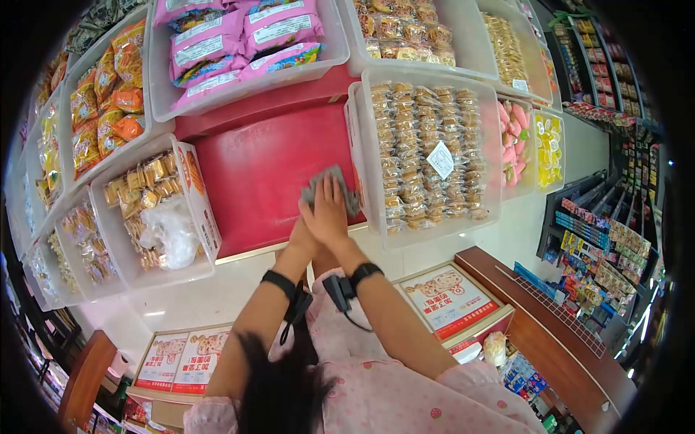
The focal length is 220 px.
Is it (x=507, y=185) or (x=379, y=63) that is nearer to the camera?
(x=379, y=63)

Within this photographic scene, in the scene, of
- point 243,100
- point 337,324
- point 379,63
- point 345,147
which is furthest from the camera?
point 345,147

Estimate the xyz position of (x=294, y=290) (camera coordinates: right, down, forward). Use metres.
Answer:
(-0.077, 0.103, 0.368)

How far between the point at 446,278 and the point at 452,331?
1.624 ft

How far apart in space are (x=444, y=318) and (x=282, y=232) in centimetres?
105.0

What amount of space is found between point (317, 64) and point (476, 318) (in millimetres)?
1322

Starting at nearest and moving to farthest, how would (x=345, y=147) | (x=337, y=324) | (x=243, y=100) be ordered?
(x=243, y=100) → (x=337, y=324) → (x=345, y=147)

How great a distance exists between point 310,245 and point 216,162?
0.993 ft

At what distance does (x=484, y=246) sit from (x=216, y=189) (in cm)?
182.6

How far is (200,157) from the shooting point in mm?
445

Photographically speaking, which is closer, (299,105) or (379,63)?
(379,63)

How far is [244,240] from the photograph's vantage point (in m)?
0.513

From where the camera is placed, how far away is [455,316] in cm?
108.4

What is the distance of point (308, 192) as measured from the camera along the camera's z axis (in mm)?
482

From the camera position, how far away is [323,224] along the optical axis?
0.438 metres

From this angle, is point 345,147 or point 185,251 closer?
point 185,251

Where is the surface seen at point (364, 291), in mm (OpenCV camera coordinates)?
(42, 99, 354)

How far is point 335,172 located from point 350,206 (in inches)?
3.47

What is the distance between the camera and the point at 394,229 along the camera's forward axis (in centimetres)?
39.6

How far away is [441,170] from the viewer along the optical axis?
0.374 metres

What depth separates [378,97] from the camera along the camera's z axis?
30.6 cm

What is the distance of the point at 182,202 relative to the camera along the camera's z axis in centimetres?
36.4

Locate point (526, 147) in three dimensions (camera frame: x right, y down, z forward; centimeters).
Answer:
(56.8, -25.2, 46.0)
